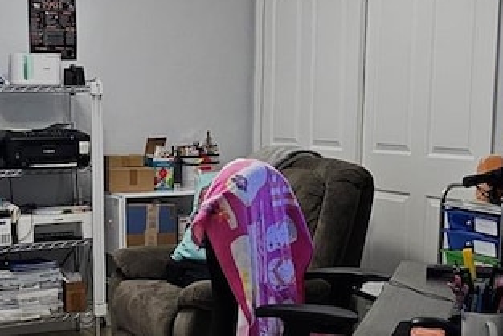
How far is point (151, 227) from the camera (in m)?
5.125
